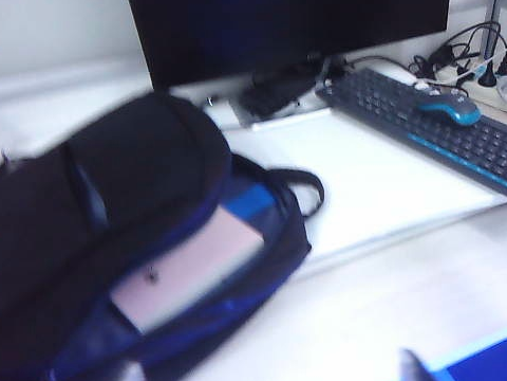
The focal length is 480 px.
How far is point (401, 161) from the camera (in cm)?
72.4
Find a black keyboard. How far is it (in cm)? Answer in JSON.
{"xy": [500, 157], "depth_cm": 68.9}
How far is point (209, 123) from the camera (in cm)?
52.0
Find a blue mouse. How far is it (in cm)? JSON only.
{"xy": [457, 107], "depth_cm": 73.7}
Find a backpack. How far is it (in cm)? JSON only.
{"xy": [70, 221], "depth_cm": 47.0}
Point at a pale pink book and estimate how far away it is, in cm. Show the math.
Location: (160, 290)
Opposite edges: (127, 316), (246, 224)
Apparent size = √((246 − 127)² + (316 − 224)²) = 150 px
Real size ≈ 16.0 cm
Depth = focal length × real size ÷ apparent size = 480 × 16.0 ÷ 150 = 51.2 cm
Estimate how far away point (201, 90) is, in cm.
88.7
